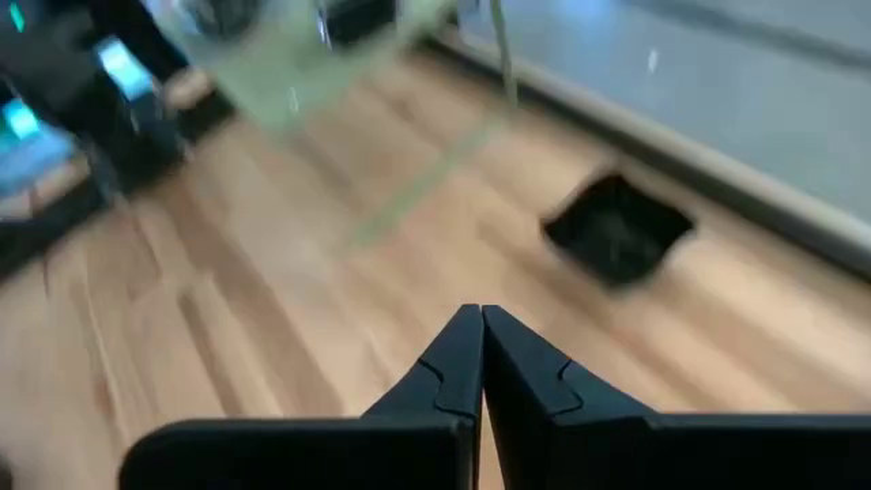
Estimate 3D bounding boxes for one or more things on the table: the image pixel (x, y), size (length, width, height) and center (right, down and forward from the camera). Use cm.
black square bowl: [618, 233], [8.0, 7.4, 2.8], [14.1, -0.8, 34.3] cm

